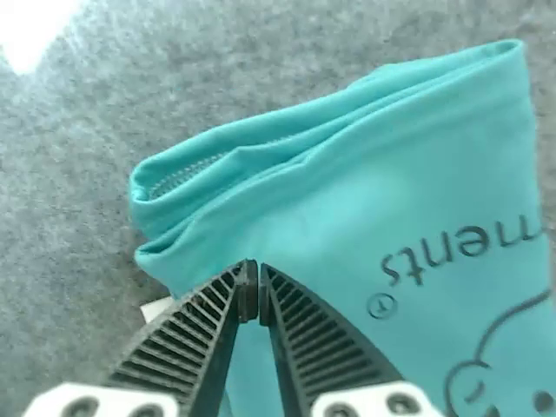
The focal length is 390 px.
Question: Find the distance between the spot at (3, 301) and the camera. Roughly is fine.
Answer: 16cm

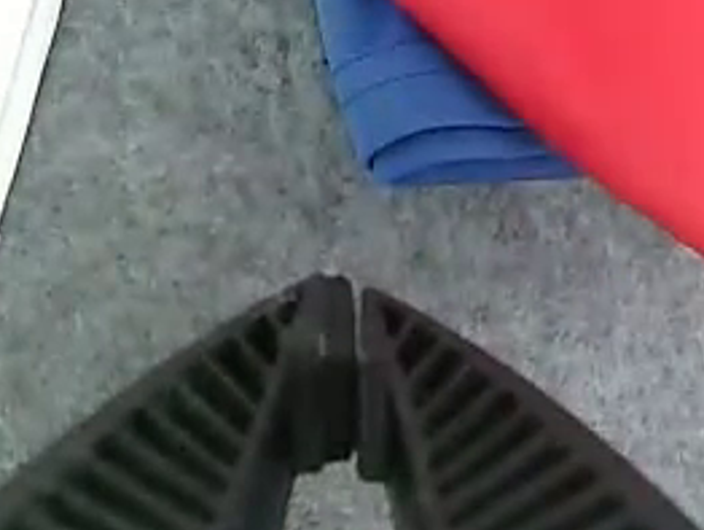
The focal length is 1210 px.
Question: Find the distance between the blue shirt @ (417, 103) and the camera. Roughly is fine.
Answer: 21cm

